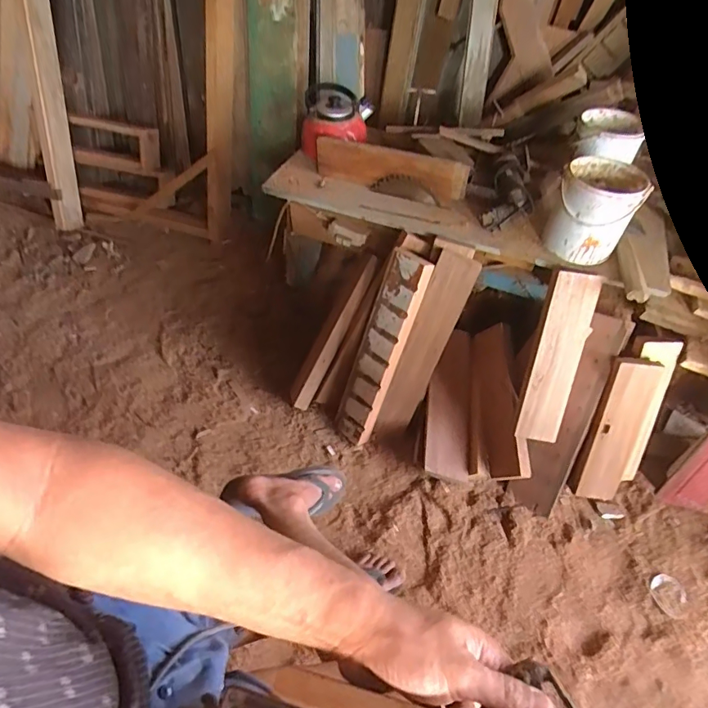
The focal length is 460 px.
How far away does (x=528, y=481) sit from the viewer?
4.284 feet

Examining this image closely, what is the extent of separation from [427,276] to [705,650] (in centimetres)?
114.3

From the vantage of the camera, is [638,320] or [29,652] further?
[638,320]

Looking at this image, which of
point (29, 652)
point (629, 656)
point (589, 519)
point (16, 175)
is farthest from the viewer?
point (16, 175)

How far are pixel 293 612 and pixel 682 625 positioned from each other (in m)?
1.31

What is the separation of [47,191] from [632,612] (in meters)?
2.39

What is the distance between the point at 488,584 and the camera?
3.935 feet

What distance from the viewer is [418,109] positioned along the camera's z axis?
1.44 meters

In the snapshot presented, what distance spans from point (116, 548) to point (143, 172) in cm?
178.8

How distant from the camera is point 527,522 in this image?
4.163 feet

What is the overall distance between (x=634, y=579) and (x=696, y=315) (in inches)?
27.70

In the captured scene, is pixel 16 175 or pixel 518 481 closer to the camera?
pixel 518 481

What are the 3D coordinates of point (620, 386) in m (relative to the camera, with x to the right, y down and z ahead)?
(0.680, 0.083, 1.187)

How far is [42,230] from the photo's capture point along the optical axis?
2009mm

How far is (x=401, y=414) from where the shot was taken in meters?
1.38

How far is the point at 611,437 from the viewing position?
49.83 inches

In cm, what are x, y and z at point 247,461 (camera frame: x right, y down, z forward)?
(-31.3, 31.5, 136.2)

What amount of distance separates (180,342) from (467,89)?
127.6 centimetres

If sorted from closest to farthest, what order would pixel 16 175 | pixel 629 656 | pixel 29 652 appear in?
1. pixel 29 652
2. pixel 629 656
3. pixel 16 175

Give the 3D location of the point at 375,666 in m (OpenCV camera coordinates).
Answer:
(0.014, 0.202, 0.301)

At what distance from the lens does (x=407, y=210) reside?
1249 mm

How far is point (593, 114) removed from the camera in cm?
129.3

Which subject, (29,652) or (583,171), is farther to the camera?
(583,171)
